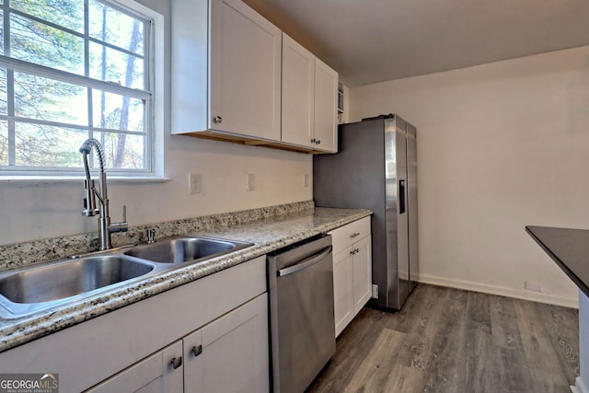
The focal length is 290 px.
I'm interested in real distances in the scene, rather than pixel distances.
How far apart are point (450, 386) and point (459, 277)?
1.68 m

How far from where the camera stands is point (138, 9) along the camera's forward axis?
1.45 meters

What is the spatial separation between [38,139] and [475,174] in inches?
133

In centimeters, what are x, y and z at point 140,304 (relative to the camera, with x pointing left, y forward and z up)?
(42, 81, -30)

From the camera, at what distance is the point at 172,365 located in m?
0.88

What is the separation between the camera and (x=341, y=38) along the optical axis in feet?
7.66

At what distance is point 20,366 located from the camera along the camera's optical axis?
1.96 feet

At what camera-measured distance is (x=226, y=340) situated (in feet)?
3.54

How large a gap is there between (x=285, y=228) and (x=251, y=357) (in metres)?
0.69

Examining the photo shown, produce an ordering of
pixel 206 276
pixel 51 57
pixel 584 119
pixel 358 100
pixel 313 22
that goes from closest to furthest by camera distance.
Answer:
pixel 206 276
pixel 51 57
pixel 313 22
pixel 584 119
pixel 358 100

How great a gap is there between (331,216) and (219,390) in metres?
1.35

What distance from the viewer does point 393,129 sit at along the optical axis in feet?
8.12

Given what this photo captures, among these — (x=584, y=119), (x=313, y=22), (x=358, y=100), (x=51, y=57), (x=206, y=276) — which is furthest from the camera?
(x=358, y=100)

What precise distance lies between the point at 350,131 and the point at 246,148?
108 centimetres

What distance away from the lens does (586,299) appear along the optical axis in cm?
143

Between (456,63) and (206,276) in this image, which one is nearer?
(206,276)

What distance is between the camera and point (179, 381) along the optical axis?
0.90 metres

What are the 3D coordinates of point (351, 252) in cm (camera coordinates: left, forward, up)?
(-41, 215, -41)

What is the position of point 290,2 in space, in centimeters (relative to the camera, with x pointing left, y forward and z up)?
(3, 187, 124)

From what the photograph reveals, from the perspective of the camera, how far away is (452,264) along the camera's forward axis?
3109 mm

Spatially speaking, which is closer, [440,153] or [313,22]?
[313,22]

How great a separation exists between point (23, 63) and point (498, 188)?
139 inches

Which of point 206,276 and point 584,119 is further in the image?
point 584,119
